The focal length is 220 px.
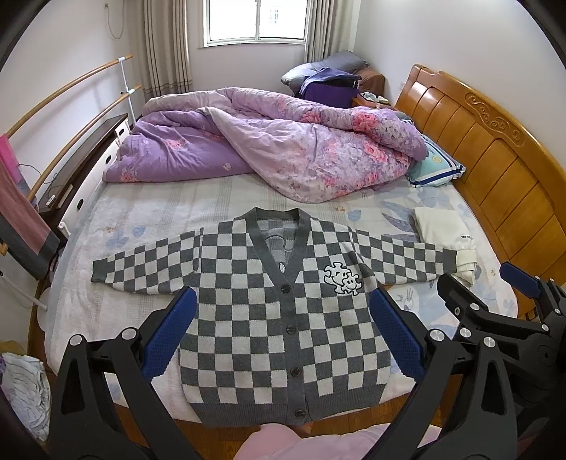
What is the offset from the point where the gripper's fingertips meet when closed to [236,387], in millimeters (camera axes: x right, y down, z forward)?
(-114, 347, 283)

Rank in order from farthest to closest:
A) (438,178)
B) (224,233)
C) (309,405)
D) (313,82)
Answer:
(313,82) > (438,178) > (224,233) > (309,405)

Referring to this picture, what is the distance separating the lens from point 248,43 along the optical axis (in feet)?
6.819

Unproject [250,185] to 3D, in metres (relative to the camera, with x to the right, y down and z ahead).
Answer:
(-0.133, -0.173, 0.864)

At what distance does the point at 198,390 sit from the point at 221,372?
8.3cm

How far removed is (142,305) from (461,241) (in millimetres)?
1168

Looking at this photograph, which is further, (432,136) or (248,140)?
(432,136)

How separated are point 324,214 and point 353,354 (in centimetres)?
49.9

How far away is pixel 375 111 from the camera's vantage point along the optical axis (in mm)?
833

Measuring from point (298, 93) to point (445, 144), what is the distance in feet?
5.218

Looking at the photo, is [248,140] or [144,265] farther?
[248,140]

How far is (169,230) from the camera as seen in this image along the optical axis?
702 millimetres

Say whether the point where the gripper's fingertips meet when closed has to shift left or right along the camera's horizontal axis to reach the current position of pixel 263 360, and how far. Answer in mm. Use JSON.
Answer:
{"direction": "left", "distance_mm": 49}

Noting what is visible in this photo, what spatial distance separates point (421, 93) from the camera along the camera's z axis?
1133mm

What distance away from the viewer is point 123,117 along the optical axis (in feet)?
5.254

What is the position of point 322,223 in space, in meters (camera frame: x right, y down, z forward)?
(0.137, -0.020, 0.759)

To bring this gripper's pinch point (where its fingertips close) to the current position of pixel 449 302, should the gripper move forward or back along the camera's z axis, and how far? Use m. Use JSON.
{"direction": "back", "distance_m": 0.026}

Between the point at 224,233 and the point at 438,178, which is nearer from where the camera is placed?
the point at 224,233

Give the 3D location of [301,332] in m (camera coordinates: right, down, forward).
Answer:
(0.046, 0.268, 0.516)

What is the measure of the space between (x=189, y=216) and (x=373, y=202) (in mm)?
737

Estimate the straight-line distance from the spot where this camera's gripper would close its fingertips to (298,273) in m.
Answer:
0.509

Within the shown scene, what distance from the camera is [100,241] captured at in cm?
62.4

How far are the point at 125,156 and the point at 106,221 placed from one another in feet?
1.191

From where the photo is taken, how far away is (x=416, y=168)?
970 mm

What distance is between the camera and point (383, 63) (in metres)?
1.644

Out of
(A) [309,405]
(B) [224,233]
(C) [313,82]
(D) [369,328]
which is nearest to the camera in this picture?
(A) [309,405]

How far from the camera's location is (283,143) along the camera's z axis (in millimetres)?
836
